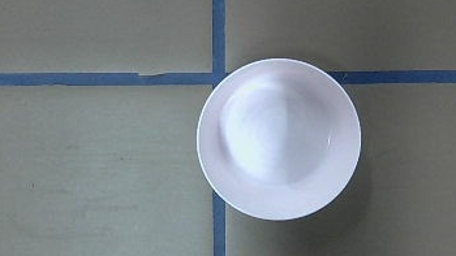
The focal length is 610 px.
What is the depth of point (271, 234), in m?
0.493
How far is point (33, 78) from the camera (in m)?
0.481
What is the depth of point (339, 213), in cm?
48.9
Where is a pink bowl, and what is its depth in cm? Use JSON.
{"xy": [279, 138], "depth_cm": 47.6}
